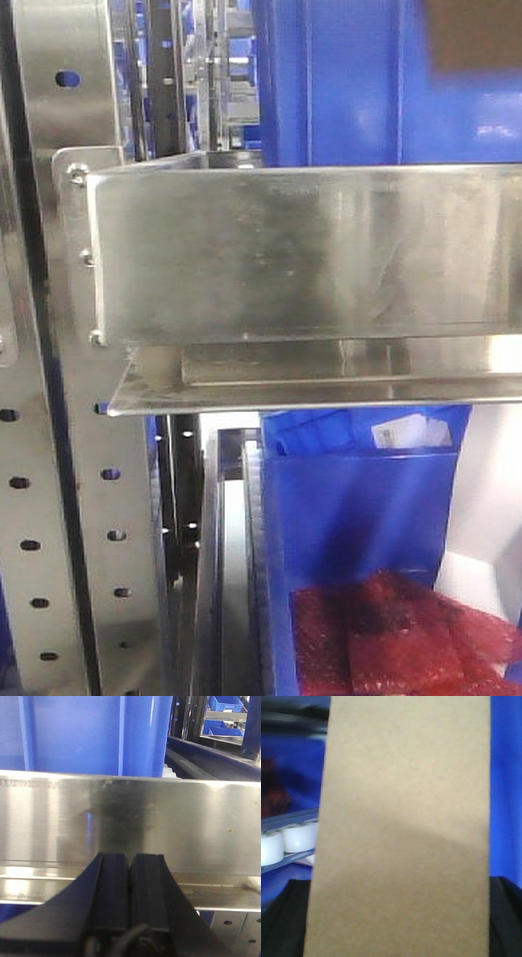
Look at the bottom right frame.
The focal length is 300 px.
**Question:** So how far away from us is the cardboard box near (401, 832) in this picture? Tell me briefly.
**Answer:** The range from the camera to the cardboard box near (401, 832) is 84 mm.

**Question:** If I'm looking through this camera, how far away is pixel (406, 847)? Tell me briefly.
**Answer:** The distance from the camera to pixel (406, 847) is 83 mm.

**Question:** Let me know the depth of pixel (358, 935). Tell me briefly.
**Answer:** In camera coordinates, pixel (358, 935) has a depth of 81 mm.

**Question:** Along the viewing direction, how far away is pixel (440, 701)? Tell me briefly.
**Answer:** Relative to the camera, pixel (440, 701) sits at a depth of 90 mm.

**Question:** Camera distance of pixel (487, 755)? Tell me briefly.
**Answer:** Looking through the camera, pixel (487, 755) is about 89 mm away.

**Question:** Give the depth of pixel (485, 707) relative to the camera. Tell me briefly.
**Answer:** The range from the camera to pixel (485, 707) is 91 mm.

